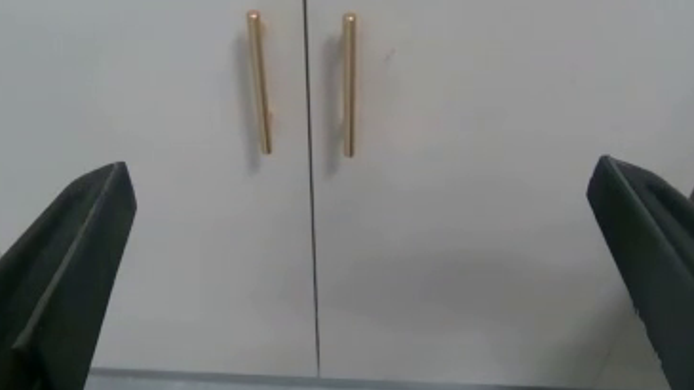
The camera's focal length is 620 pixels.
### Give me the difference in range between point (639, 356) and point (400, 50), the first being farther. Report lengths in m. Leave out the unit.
0.316

